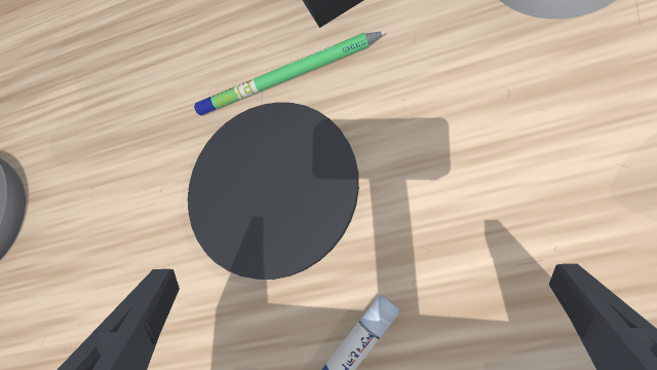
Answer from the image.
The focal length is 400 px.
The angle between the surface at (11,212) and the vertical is 9 deg.
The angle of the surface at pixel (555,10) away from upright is 0 deg.
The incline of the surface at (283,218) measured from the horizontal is 0 deg.
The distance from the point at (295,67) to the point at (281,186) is 64 millimetres.
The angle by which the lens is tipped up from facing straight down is 22 deg.
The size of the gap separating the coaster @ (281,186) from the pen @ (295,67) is 8 millimetres.
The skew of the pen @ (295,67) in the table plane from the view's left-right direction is 16 deg.
